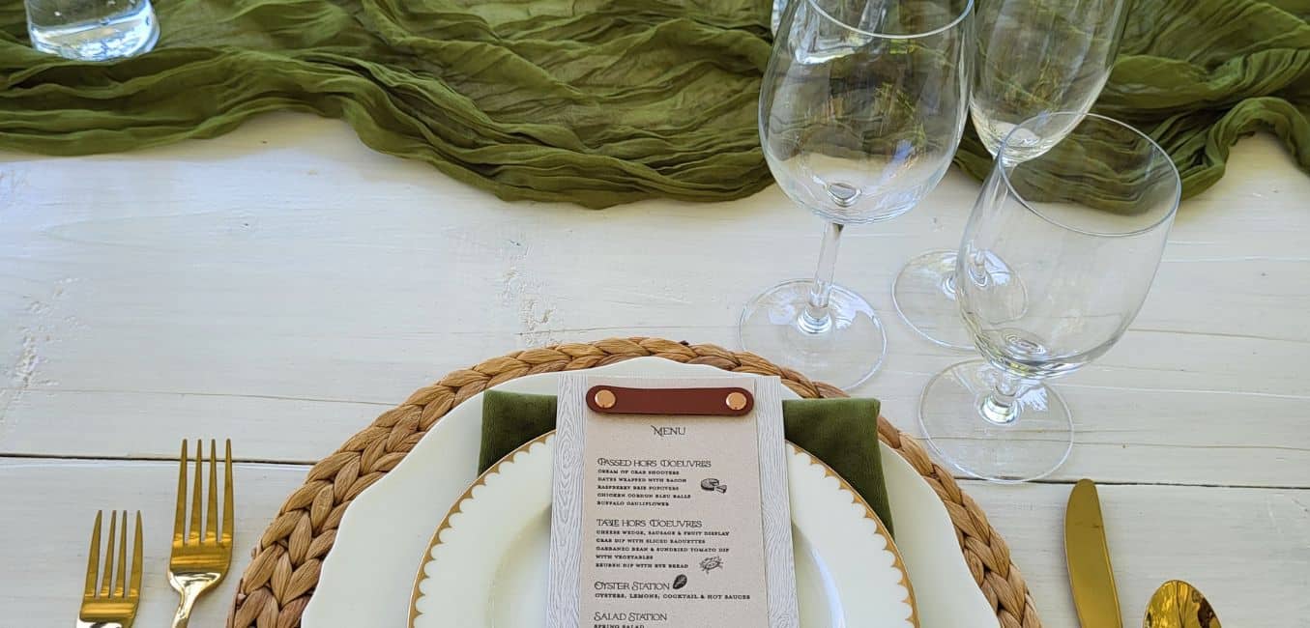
<question>How long is the wine glass base @ [992, 437] in reality, in meters? Number only.</question>
<answer>0.079</answer>
<question>Could you tell me whether the clear wine glass @ [1048, 287] would fit into a gap 0.048 m wide? (yes/no)</question>
<answer>No</answer>
<question>Quick check: width of the wine glass stem @ [822, 284], in meters? Number only.</question>
<answer>0.009</answer>
